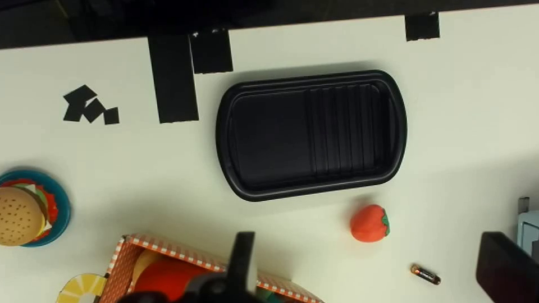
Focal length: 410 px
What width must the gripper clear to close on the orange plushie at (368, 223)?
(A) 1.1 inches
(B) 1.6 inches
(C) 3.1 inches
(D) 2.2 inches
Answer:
(D) 2.2 inches
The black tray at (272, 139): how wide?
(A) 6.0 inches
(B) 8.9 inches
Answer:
(A) 6.0 inches
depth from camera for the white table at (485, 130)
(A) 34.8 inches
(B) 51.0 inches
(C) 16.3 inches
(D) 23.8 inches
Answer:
(D) 23.8 inches
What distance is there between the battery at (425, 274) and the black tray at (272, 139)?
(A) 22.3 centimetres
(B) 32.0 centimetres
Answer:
(B) 32.0 centimetres
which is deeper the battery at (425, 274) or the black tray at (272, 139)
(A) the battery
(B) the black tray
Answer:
(A) the battery
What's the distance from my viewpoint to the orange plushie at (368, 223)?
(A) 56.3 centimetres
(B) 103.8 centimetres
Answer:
(A) 56.3 centimetres
